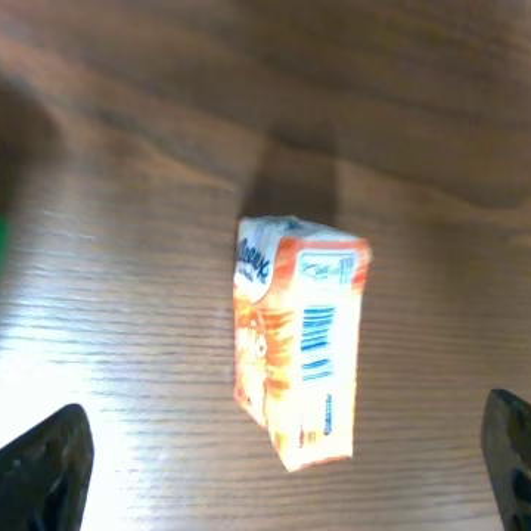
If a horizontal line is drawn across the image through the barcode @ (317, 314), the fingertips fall below it.
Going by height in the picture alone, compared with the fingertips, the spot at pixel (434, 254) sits higher.
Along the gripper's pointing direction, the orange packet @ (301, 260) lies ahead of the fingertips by 2 in.
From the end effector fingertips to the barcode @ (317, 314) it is 2 in.
